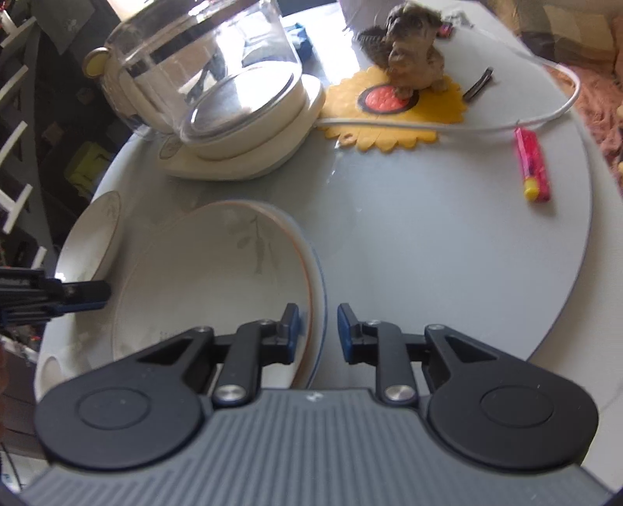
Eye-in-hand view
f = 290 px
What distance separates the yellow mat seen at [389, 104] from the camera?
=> about 0.294m
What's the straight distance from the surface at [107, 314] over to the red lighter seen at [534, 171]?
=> about 0.476m
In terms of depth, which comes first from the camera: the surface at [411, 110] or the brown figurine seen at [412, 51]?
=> the brown figurine seen at [412, 51]
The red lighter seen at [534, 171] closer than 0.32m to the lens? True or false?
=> true
